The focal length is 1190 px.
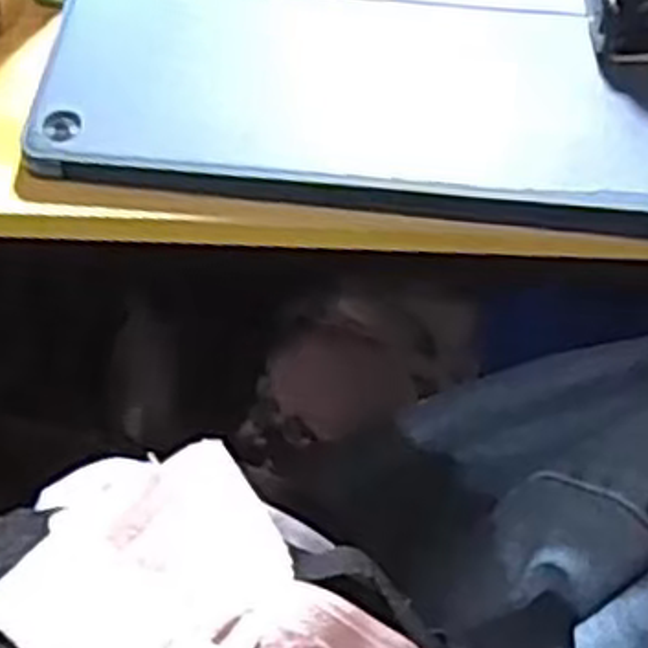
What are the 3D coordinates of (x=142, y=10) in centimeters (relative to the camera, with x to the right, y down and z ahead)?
(-6.4, -11.1, 42.4)

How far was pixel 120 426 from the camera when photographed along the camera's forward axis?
1065 mm

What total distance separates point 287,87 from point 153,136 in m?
0.05

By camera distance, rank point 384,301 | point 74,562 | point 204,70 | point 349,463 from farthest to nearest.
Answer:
point 384,301, point 349,463, point 204,70, point 74,562

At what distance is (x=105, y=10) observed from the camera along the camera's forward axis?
42.1 cm

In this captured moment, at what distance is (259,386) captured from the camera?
3.603ft

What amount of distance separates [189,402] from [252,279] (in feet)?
0.40

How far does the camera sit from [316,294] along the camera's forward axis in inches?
42.19

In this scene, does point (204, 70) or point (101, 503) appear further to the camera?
point (204, 70)

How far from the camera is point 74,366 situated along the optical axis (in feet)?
3.57

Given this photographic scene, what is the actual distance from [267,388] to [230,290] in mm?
104

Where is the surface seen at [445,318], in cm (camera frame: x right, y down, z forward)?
(10.7, -0.5, 104.5)

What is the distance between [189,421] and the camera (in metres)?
1.06

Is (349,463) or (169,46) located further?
(349,463)

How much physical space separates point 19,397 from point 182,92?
691mm

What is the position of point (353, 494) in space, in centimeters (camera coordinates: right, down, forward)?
(1.2, 7.0, 49.4)

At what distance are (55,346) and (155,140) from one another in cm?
68.9

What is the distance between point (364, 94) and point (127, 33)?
0.09m

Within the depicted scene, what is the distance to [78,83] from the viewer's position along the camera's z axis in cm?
40.6

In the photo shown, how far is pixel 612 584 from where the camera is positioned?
43.7 cm

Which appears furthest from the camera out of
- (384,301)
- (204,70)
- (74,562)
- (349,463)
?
(384,301)

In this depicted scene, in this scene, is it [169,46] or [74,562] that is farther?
[169,46]

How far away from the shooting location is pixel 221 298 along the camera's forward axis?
1047mm
